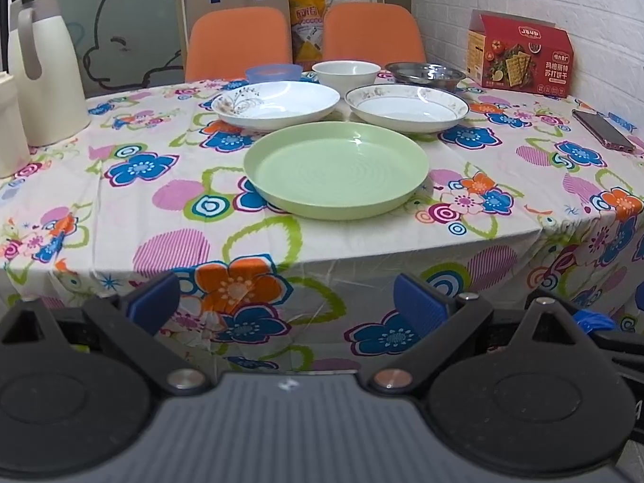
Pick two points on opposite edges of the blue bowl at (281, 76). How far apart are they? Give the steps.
True span ≈ 9.3 cm
Opposite edges: (246, 75), (302, 71)
Span in pixels = √((302 − 246)² + (75 − 71)²) = 56 px
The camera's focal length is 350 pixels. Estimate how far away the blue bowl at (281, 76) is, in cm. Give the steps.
Distance from the camera = focal length × true span ÷ span in pixels = 350 × 9.3 ÷ 56 = 58.1 cm
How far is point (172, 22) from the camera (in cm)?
147.4
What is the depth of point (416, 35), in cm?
110.1
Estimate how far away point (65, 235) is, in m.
0.274
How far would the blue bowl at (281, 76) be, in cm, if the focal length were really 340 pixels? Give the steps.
Distance from the camera = focal length × true span ÷ span in pixels = 340 × 9.3 ÷ 56 = 56.5 cm
